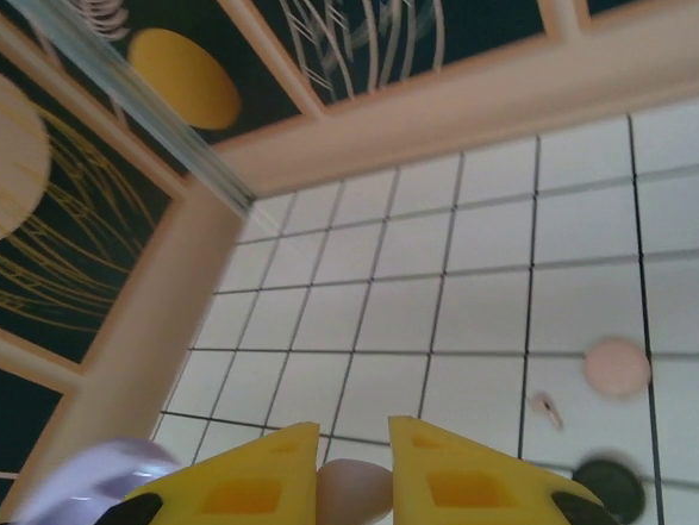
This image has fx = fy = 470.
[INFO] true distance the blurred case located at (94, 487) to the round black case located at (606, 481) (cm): 35.6
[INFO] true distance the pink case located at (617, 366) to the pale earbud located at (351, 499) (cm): 37.1
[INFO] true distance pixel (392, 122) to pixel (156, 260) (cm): 43.7
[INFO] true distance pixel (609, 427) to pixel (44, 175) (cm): 73.1
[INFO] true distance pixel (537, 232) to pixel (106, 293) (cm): 60.3
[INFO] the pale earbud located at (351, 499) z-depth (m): 0.089
